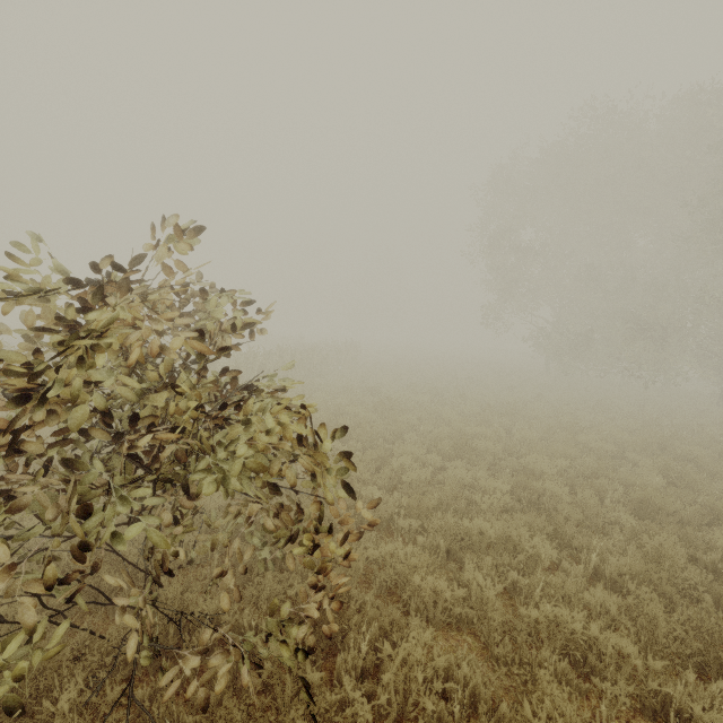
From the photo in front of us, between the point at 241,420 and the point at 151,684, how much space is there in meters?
2.46

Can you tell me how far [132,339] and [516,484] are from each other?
721 cm

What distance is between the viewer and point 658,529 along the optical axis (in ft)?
18.1

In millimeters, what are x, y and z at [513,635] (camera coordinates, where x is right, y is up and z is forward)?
(1693, -3052, 4027)

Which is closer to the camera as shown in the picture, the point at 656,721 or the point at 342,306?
the point at 656,721

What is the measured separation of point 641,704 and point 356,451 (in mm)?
6418

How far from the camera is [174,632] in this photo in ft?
11.8

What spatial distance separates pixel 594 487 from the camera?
718cm

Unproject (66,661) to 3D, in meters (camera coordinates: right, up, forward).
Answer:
(-2.34, -2.37, 2.86)

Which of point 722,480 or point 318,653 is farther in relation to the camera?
point 722,480

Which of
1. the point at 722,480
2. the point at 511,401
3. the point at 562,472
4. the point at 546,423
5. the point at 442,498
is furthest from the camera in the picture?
the point at 511,401

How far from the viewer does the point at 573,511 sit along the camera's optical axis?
6438mm

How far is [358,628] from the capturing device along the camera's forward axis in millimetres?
3631

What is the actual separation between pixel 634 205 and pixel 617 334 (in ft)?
26.6

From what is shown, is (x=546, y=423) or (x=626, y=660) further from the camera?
(x=546, y=423)

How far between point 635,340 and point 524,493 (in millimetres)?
15221

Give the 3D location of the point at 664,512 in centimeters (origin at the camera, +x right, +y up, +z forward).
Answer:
(552, -274, 657)

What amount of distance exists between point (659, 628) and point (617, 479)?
202 inches

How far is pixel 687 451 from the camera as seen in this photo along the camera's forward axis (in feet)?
32.4

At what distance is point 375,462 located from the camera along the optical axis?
796 centimetres

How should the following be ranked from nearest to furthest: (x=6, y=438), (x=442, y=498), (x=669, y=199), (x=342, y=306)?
1. (x=6, y=438)
2. (x=442, y=498)
3. (x=669, y=199)
4. (x=342, y=306)
